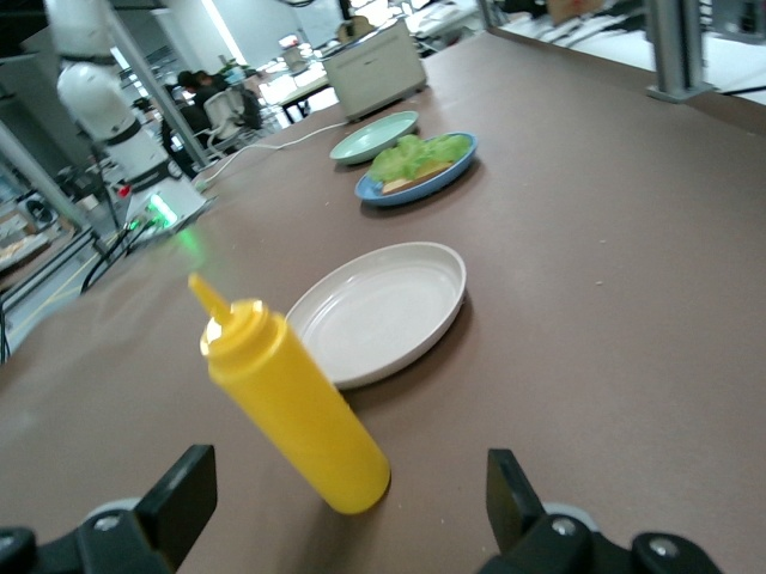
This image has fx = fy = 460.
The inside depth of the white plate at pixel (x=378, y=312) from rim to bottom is 0.9 in.
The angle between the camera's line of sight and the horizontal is 29°.
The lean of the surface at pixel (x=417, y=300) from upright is 88°.
